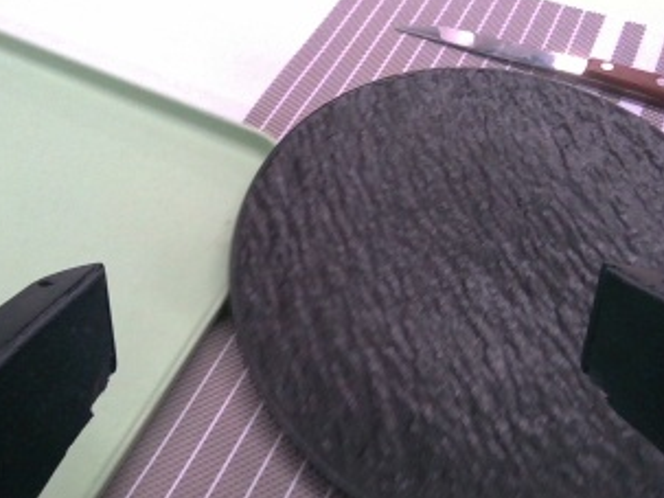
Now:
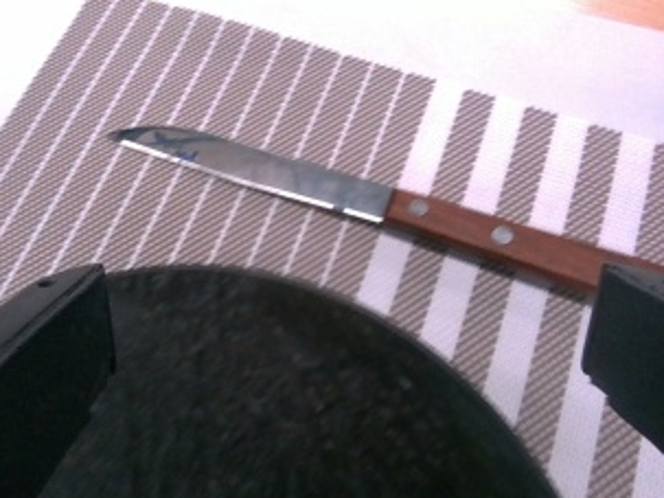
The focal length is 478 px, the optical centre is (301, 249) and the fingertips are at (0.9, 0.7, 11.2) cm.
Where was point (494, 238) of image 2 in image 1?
[658, 83]
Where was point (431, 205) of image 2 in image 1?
[614, 66]
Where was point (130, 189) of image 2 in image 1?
[412, 55]
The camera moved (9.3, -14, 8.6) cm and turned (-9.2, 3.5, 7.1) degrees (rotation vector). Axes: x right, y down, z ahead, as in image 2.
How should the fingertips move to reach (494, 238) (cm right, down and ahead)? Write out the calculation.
Same point in image 1: (658, 83)
Lens distortion: small
With the camera's turn undone = (658, 83) rotated by (9.2, -3.5, -7.1) degrees = (612, -43)
Disparity in y = -43 - 238 = -281 px
Pixels from centre = -43 - 249 = -292 px
Depth = (focal length * move down - pixels from centre * move ahead) / disparity = (478 * (-14) - (-292) * 8.6) / (-281) = (-6692 - (-2511.2)) / (-281) = -4180.8 / (-281) = 14.9 cm
Right of the camera = (x - centre x) * depth / focal length = (494 - 301) * 14.9 / 478 = 6.0 cm
Down from the camera = (y - centre y) * depth / focal length = (238 - 249) * 14.9 / 478 = -0.3 cm
Offset = (right, down, depth) - fingertips = (6.0, -0.3, 14.9) - (0.9, 0.7, 11.2) = (5.1, -1.0, 3.7) cm
Is that point where the fingertips would close? no
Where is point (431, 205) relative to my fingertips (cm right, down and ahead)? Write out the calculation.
Same point in image 1: (614, 66)
Lens distortion: small
With the camera's turn undone = (614, 66) rotated by (9.2, -3.5, -7.1) degrees = (567, -58)
Disparity in y = -58 - 205 = -263 px
Pixels from centre = -58 - 249 = -307 px
Depth = (focal length * move down - pixels from centre * move ahead) / disparity = (478 * (-14) - (-307) * 8.6) / (-263) = (-6692 - (-2640.2)) / (-263) = -4051.8 / (-263) = 15.4 cm
Right of the camera = (x - centre x) * depth / focal length = (431 - 301) * 15.4 / 478 = 4.2 cm
Down from the camera = (y - centre y) * depth / focal length = (205 - 249) * 15.4 / 478 = -1.4 cm
Offset = (right, down, depth) - fingertips = (4.2, -1.4, 15.4) - (0.9, 0.7, 11.2) = (3.3, -2.1, 4.2) cm
Is that point where the fingertips would close? no
